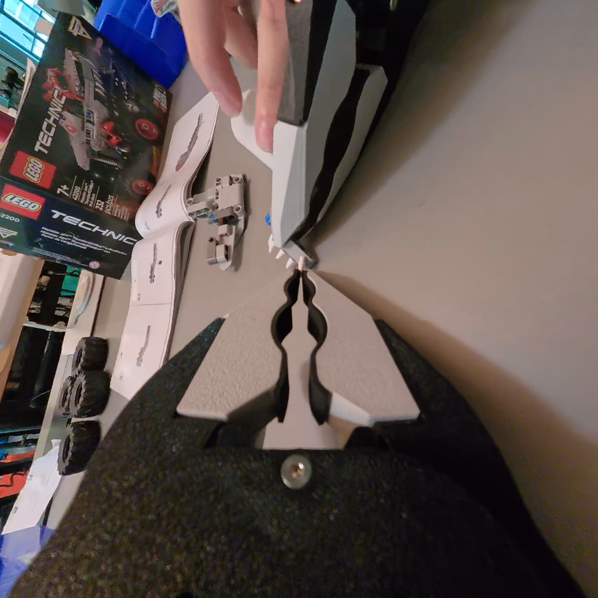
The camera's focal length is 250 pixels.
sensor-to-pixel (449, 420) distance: 63 mm.
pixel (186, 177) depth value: 275 mm.
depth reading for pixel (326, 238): 158 mm.
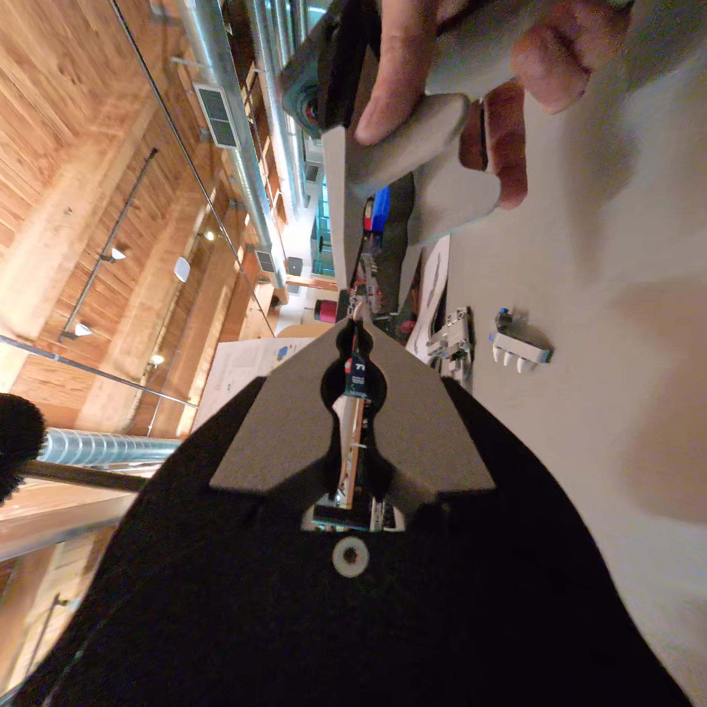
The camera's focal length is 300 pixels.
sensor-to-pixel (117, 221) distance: 3037 mm.
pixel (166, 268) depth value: 3645 mm.
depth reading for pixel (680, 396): 96 mm.
